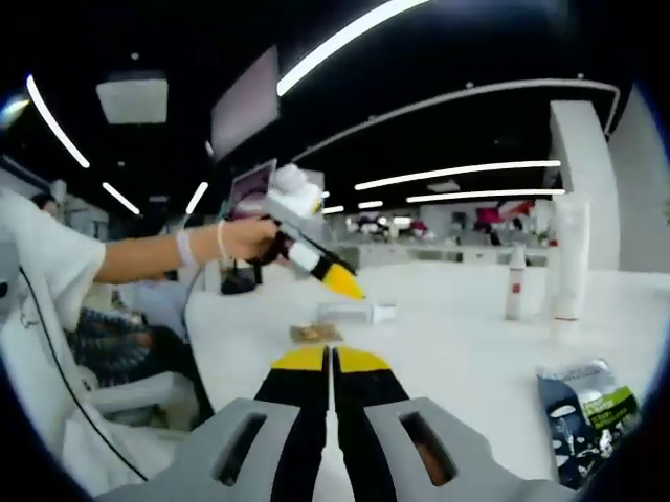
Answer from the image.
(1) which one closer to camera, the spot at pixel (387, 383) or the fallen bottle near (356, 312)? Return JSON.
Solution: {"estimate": "spot at pixel (387, 383)"}
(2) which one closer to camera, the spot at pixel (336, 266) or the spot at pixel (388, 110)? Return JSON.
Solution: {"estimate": "spot at pixel (336, 266)"}
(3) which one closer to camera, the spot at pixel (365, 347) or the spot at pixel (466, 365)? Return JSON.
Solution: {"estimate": "spot at pixel (466, 365)"}
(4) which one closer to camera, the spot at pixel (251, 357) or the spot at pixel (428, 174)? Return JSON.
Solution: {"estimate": "spot at pixel (251, 357)"}
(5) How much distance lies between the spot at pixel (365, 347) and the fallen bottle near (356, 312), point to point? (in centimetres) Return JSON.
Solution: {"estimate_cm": 7.2}
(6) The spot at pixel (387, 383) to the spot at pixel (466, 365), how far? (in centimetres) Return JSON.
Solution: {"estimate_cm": 17.2}
